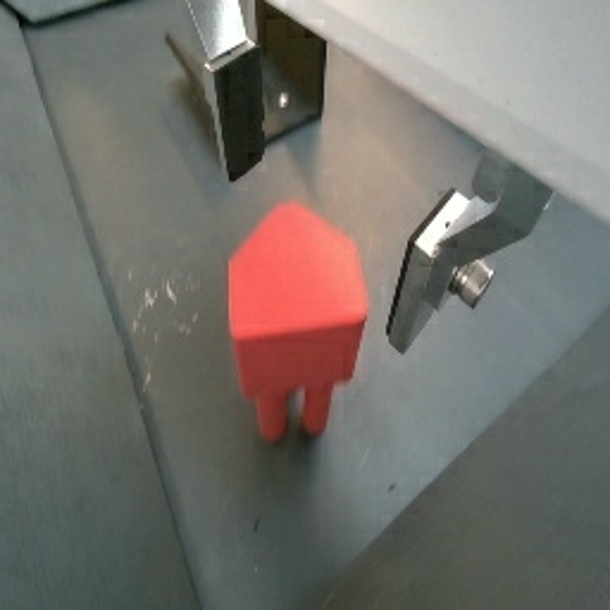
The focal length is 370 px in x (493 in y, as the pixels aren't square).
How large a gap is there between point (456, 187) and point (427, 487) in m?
0.203

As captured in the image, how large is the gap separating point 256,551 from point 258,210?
19.1cm

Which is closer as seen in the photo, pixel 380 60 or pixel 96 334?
pixel 380 60

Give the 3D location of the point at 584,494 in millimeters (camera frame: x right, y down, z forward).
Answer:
(123, 61, 158)

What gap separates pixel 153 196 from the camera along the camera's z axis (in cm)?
31.1

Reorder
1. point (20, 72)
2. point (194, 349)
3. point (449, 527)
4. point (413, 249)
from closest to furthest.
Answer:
point (413, 249) → point (449, 527) → point (194, 349) → point (20, 72)

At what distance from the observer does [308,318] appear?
0.139m

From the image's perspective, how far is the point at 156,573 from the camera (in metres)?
0.172

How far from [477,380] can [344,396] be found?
89 mm

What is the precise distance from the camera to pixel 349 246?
15.5 centimetres

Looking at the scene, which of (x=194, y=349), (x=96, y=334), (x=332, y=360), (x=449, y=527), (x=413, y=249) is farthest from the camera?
(x=194, y=349)

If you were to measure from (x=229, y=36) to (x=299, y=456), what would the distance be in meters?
0.166

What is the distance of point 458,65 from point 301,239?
0.307ft

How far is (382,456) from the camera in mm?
220

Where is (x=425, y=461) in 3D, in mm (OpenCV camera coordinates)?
(75, 69, 219)

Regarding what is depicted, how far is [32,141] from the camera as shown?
0.299 metres

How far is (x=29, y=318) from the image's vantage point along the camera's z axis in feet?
0.670

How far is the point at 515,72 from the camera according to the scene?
2.42 inches

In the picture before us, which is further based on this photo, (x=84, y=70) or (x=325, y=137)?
(x=84, y=70)

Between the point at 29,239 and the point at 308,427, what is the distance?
199mm

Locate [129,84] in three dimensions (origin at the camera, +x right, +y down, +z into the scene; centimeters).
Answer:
(-17.4, -17.1, 38.2)

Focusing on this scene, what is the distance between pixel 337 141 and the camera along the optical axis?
34.7 centimetres

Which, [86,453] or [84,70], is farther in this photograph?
[84,70]
